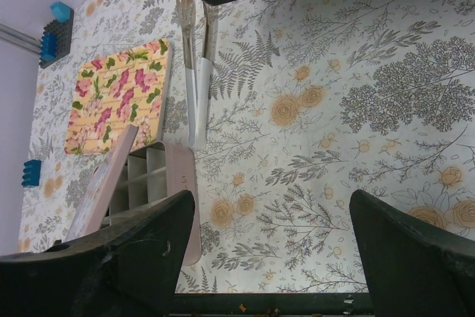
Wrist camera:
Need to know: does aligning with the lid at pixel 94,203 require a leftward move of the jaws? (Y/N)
Y
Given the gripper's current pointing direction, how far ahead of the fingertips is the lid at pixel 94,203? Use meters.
0.073 m more.
